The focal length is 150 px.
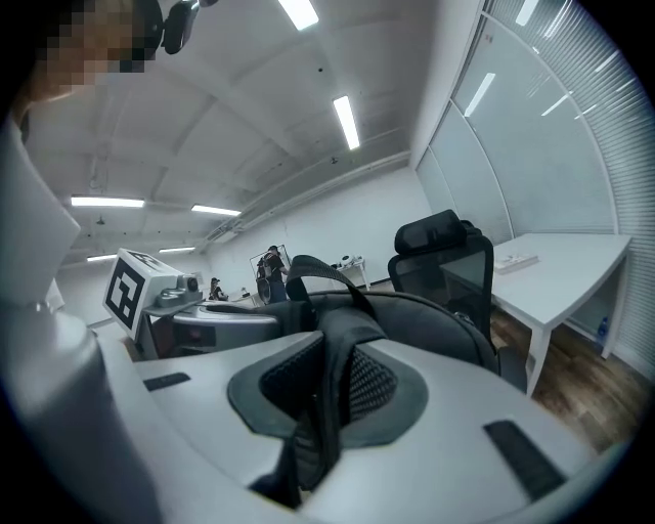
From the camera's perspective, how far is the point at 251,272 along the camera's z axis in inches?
182.09

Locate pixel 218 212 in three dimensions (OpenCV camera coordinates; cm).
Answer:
(-249.2, -100.3, 290.2)

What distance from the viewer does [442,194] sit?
230.4 cm

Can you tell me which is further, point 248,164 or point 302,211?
point 302,211

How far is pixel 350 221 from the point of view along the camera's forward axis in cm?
369.4

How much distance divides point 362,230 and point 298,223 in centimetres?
174.0

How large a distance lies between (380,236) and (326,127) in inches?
106.77

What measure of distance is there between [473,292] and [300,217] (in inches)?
158.59

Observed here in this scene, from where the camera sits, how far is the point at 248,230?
15.100 feet

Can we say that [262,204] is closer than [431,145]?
No

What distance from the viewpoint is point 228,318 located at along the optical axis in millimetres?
119

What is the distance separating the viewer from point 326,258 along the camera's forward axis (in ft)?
12.814

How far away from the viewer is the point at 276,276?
8.754ft

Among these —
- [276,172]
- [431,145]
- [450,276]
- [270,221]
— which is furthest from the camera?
[270,221]

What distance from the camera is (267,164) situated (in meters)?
3.206

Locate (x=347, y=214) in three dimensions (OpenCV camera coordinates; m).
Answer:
(0.405, -1.066, 3.709)

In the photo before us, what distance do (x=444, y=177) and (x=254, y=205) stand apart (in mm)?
4170

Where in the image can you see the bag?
(430, 322)
